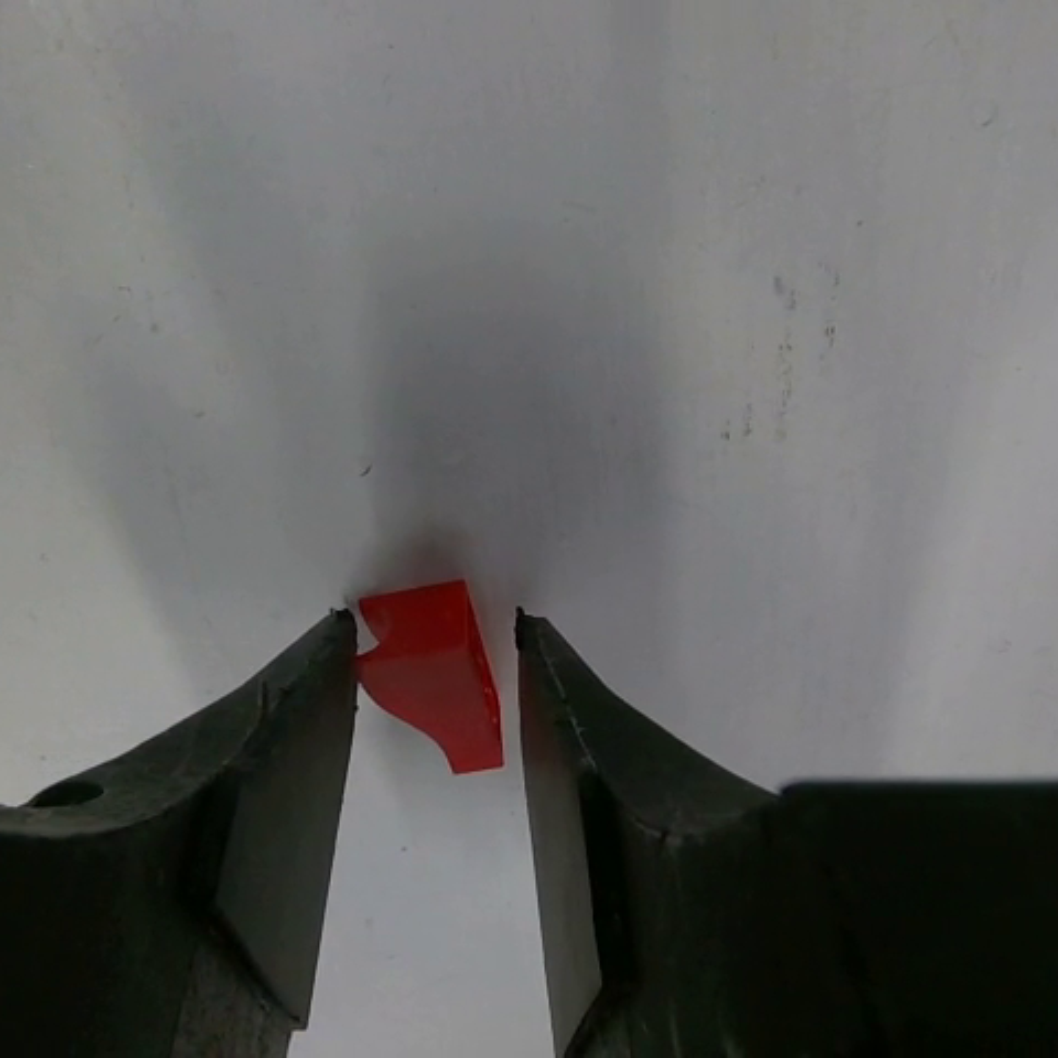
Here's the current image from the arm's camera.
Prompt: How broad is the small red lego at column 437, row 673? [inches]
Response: 0.8in

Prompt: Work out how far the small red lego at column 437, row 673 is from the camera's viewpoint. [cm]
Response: 14.3cm

